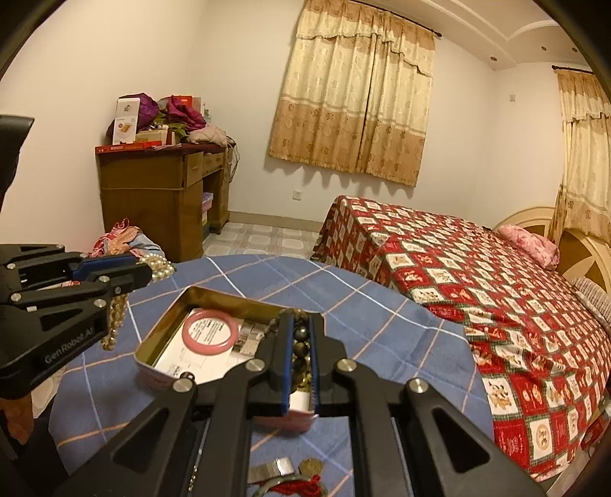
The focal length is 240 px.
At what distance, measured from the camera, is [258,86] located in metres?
1.704

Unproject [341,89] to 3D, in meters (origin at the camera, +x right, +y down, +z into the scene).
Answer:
(0.402, -1.573, 1.702)

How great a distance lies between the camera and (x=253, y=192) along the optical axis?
2227 mm

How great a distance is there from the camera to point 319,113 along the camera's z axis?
5.961 ft

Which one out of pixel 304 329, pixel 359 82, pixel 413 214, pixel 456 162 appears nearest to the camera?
pixel 304 329

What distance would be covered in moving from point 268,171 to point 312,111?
0.719m

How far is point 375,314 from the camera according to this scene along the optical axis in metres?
0.387

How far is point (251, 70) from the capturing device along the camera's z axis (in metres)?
1.619

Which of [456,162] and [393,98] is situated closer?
[393,98]

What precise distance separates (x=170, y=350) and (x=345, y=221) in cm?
106.6

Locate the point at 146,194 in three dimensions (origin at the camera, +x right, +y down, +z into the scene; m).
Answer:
(-0.794, -0.344, 1.001)

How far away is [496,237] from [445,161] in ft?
3.657

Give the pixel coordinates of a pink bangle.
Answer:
[209,331]

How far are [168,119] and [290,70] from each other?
121.3 centimetres

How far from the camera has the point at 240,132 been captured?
191.5 centimetres

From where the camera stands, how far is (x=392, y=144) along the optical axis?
193.3 centimetres

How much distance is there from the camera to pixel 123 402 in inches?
6.51

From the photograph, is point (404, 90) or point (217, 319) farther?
point (404, 90)
